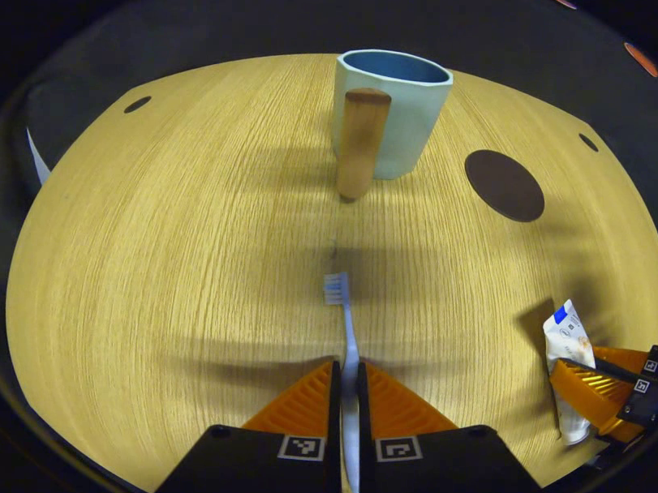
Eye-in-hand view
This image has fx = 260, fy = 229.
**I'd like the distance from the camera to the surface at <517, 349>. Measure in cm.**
15.7

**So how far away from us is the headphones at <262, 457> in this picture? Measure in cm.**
not found

